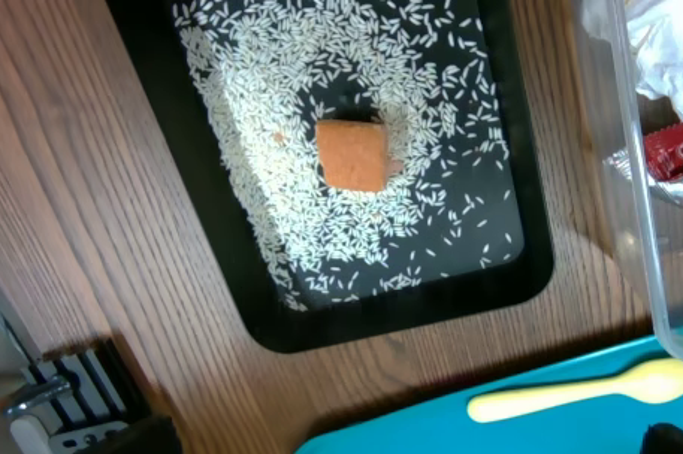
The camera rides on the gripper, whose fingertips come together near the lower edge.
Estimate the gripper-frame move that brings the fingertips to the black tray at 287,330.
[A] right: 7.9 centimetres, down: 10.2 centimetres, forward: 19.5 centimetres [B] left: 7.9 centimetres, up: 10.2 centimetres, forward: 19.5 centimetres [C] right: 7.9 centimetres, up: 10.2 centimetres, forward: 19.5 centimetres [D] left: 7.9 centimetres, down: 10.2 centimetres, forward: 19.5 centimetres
D
